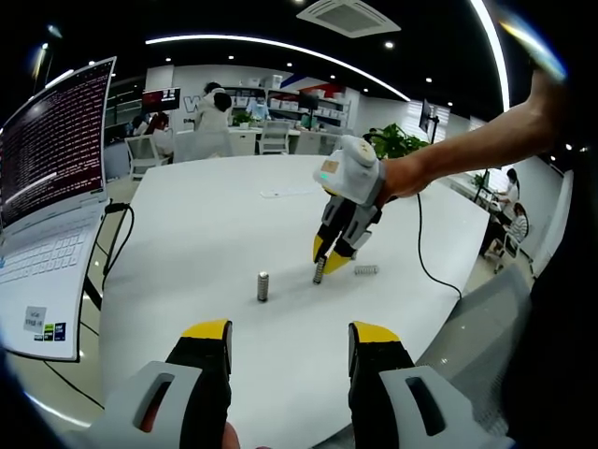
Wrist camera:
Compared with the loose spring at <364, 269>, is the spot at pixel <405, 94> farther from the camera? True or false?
True
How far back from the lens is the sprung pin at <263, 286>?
27.1cm
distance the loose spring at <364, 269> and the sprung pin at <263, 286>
21.2cm
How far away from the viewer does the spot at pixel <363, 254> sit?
42.6cm
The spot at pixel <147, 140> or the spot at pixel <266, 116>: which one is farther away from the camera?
The spot at pixel <266, 116>
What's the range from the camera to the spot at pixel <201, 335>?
7.9cm
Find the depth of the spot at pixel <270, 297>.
30.2cm
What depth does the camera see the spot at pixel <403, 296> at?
32.6cm
